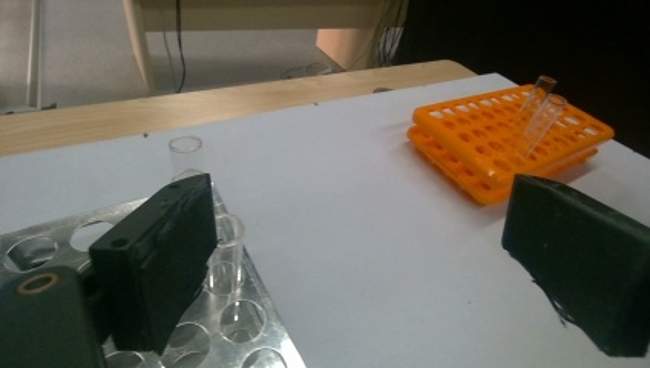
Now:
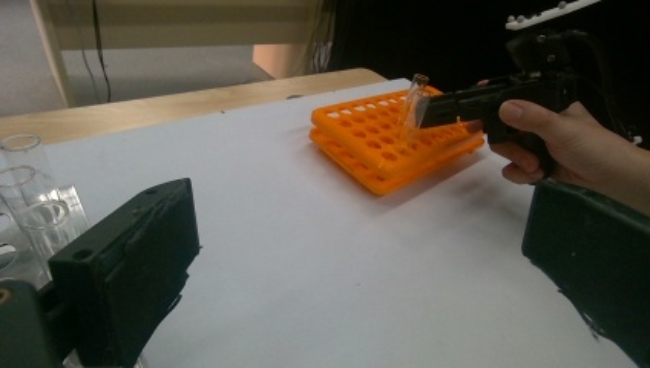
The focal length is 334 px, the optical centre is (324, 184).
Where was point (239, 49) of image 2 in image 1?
[303, 33]
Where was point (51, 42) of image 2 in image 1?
[138, 23]
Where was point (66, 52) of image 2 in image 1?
[150, 33]
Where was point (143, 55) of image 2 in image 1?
[213, 37]
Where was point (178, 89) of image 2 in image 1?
[244, 71]
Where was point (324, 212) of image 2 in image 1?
[426, 219]
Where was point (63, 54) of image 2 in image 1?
[147, 35]
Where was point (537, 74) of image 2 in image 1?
out of view
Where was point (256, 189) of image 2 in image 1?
[356, 188]
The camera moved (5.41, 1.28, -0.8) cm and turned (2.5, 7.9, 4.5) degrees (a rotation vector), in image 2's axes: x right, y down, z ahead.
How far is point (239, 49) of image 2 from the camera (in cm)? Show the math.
Match in image 1: (303, 33)
Lens distortion: small
Without the rotation = (303, 33) rotated by (-2.5, -7.9, -4.5) degrees = (246, 51)
Shift in x = 246 - 239 = 7 px, too small to triangulate
Depth by eye ≈ 247.0 cm
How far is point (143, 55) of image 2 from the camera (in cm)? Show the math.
Match in image 1: (213, 37)
Lens distortion: small
Without the rotation = (213, 37) rotated by (-2.5, -7.9, -4.5) degrees = (150, 57)
Shift in x = 150 - 143 = 7 px, too small to triangulate
Depth by eye ≈ 208.1 cm
